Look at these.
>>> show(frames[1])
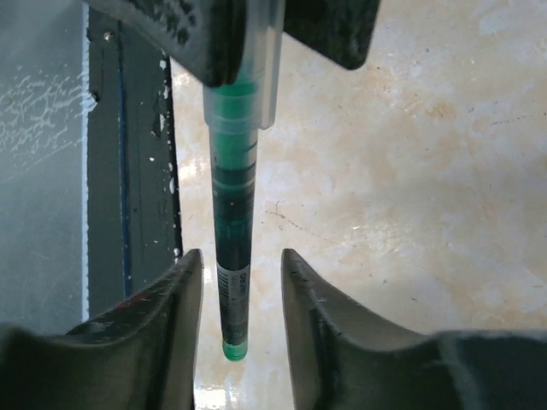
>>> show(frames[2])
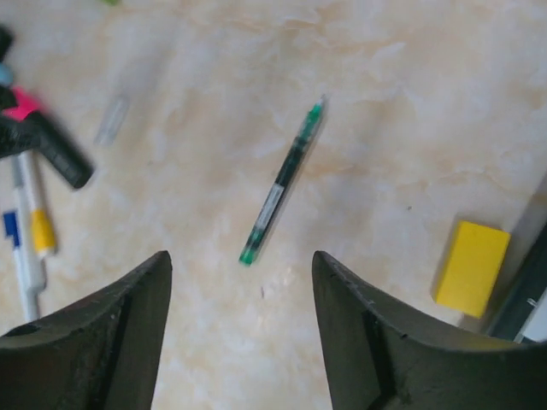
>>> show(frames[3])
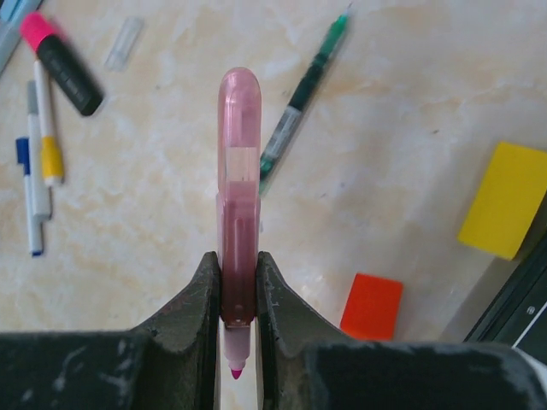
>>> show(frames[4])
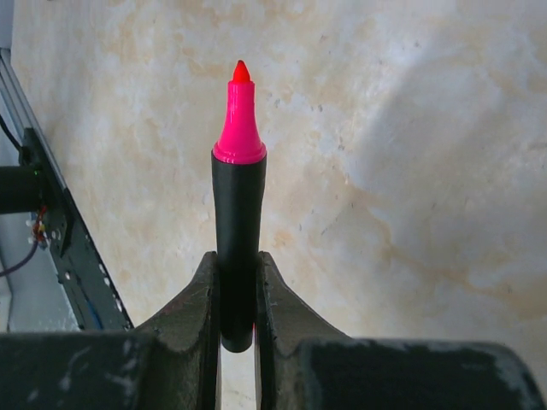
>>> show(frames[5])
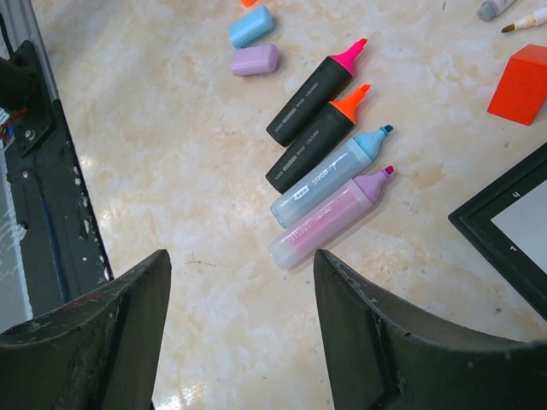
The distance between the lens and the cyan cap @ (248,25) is 32 centimetres.
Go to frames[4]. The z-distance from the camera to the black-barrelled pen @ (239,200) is 11 centimetres.
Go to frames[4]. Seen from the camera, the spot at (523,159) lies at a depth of 13 centimetres.
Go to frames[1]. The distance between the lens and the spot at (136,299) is 9 centimetres.
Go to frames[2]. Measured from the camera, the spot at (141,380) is 10 centimetres away.
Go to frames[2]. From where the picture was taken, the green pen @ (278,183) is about 25 centimetres away.
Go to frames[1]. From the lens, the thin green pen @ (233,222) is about 8 centimetres away.
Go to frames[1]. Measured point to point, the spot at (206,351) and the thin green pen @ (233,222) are 22 centimetres apart.
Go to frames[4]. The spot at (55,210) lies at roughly 44 centimetres from the camera.
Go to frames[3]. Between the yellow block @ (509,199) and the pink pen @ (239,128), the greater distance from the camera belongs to the yellow block.
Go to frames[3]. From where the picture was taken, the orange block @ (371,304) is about 20 centimetres away.
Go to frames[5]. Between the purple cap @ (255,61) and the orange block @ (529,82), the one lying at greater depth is the purple cap.
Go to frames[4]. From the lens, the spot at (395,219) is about 16 centimetres away.
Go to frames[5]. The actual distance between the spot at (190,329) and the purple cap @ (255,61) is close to 23 centimetres.
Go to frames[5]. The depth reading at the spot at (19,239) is 43 centimetres.
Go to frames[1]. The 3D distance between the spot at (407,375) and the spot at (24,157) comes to 53 centimetres.
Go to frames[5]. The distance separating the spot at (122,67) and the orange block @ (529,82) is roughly 39 centimetres.
